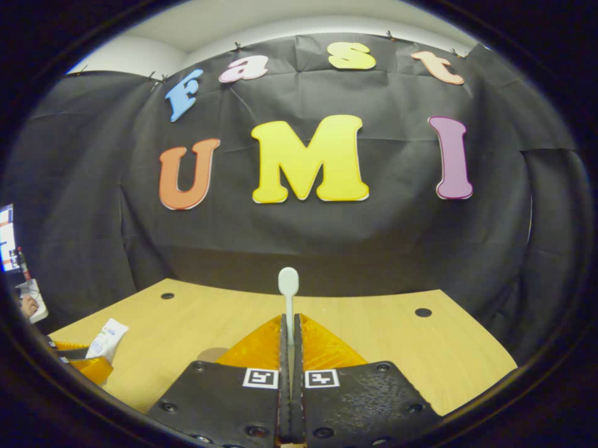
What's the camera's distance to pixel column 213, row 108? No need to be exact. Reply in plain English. The camera is 62 cm from pixel column 213, row 108.
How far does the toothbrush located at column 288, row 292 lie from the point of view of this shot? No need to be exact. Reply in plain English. Somewhere near 14 cm.
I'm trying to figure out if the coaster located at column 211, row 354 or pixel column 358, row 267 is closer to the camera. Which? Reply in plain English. The coaster located at column 211, row 354 is closer.
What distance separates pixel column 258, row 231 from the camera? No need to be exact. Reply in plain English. Maybe 61 cm.
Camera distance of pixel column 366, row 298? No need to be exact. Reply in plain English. Close to 58 cm.
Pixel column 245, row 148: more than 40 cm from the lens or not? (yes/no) yes
